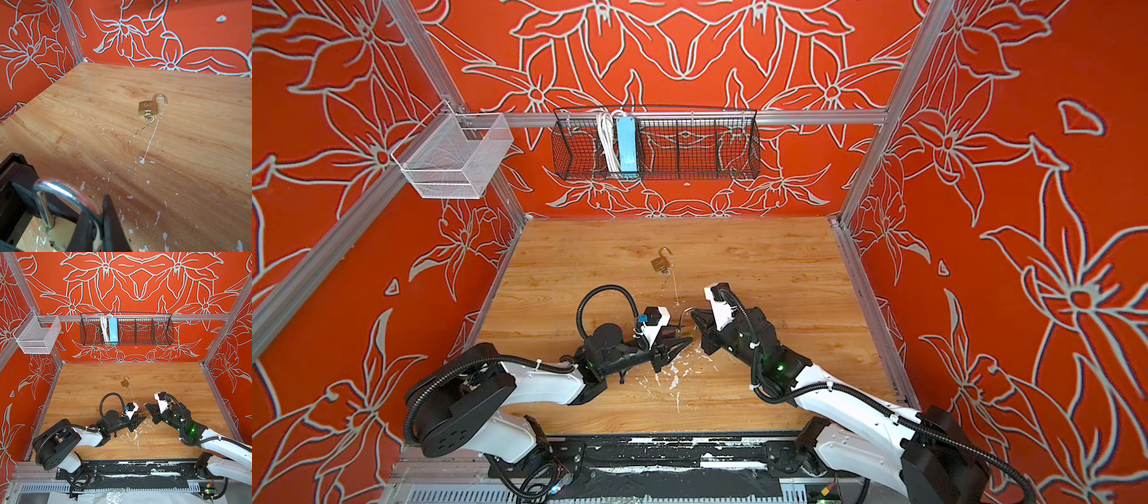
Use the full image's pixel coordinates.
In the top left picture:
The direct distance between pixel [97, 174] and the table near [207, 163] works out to 21.9 cm.
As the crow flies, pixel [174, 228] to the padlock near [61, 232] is 19.6 cm.
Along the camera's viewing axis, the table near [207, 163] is 31.0 cm out.
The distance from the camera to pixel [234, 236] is 23.7 cm.
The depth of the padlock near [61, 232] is 10.8 cm.
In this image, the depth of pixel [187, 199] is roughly 27.1 cm.
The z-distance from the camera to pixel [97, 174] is 31.4 cm.
